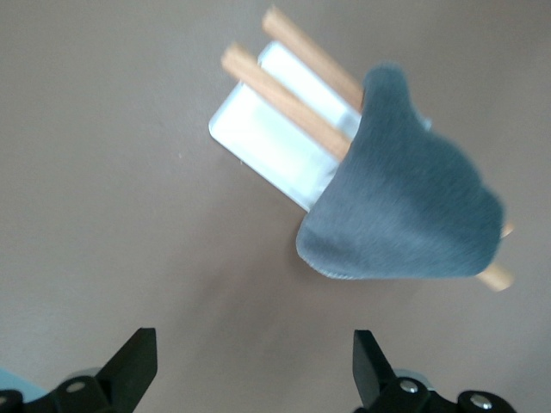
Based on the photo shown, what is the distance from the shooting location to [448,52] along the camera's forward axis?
13.06 inches

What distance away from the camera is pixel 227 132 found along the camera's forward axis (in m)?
0.309

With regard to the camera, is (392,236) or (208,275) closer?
(392,236)

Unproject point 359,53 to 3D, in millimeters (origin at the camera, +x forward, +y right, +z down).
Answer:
(320, 78, -151)

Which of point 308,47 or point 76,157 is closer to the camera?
point 308,47

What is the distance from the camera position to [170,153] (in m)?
0.306

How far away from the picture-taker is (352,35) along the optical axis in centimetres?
31.7

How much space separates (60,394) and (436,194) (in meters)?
0.188

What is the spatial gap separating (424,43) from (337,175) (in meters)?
0.218

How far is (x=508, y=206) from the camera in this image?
36.0 cm

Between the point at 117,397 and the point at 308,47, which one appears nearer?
the point at 117,397

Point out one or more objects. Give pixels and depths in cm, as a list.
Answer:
- towel (405, 211): 19.0 cm

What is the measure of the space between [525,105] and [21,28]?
1.587 ft

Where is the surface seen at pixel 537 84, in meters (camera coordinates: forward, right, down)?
(0.349, 0.274, -0.132)

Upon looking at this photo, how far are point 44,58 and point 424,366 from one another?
1.575 feet

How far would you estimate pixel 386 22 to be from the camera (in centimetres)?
32.0

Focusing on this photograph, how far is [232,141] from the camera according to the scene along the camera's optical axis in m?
0.310

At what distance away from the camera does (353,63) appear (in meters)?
0.320
